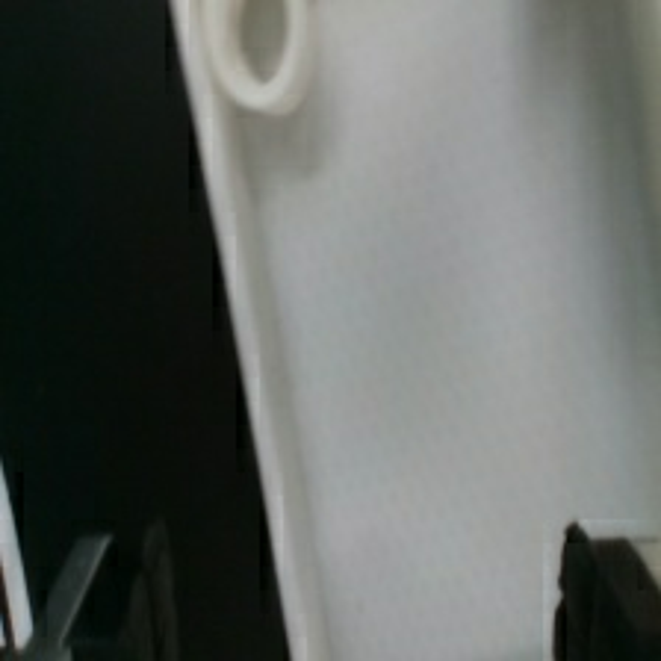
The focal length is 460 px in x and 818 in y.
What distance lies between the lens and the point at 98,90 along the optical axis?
0.200 meters

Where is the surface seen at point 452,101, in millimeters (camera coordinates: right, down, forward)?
(45, -48, 178)

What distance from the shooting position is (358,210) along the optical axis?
18.6 cm

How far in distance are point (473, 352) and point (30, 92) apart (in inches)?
7.83

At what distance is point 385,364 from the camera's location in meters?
0.190

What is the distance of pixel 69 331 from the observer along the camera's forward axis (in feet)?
0.696

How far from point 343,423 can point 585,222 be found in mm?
102

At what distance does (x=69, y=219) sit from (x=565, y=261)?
0.679ft

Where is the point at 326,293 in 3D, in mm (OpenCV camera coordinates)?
(-4, -7, 191)

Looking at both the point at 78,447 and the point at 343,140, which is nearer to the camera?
the point at 343,140

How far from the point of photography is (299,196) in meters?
0.189

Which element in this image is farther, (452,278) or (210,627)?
(210,627)

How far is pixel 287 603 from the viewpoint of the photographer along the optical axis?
0.204 metres

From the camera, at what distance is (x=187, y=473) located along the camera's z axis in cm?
21.0

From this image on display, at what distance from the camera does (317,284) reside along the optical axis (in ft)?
0.627

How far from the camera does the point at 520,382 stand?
0.600 ft

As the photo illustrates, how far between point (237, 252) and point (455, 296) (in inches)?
3.52

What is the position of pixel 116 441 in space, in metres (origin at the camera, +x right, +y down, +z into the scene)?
(-0.100, 0.030, 0.214)

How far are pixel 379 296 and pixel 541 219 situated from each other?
63 mm

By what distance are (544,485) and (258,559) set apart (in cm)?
12.1
